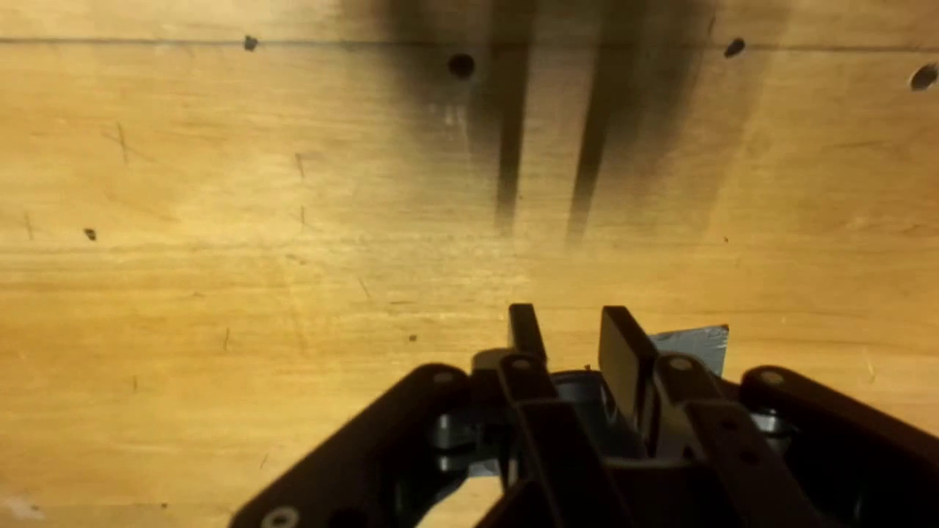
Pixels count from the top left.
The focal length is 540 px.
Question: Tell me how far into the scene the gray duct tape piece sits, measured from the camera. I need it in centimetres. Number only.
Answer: 27.3

